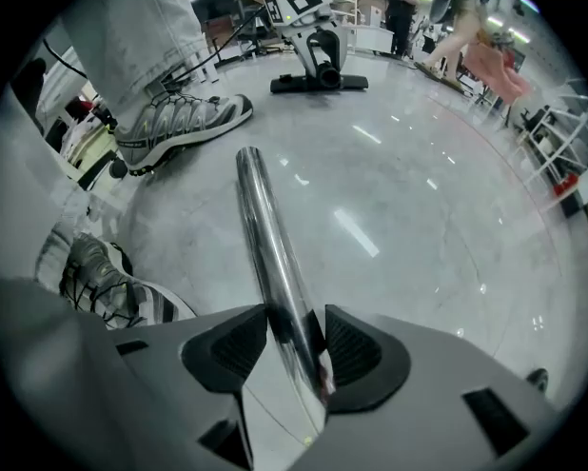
distance the wand located at [265, 242] to the point at [418, 265]: 0.145m
sensor-to-wand located at [265, 242] distance: 0.110m
the point at [190, 271] camera depth: 0.138m
the point at [413, 299] camera distance: 0.103m
the point at [309, 137] depth from viewpoint: 0.194m
the point at [235, 265] depth estimate: 0.135m
